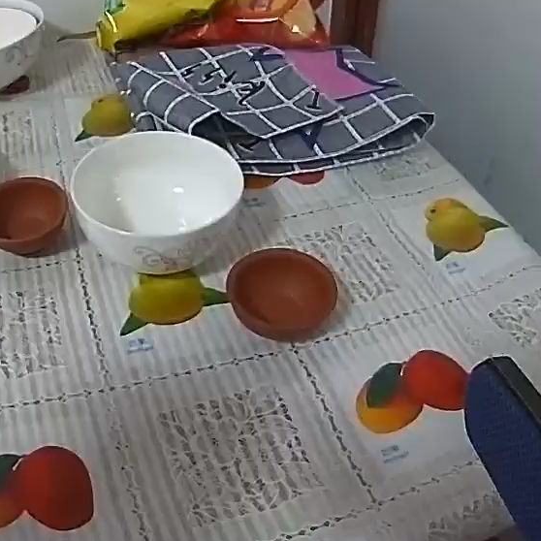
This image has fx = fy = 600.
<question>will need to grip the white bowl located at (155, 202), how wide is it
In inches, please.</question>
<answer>4.8 inches, roughly.</answer>
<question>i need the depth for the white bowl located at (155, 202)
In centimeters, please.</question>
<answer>About 46.8 centimeters from the camera.</answer>
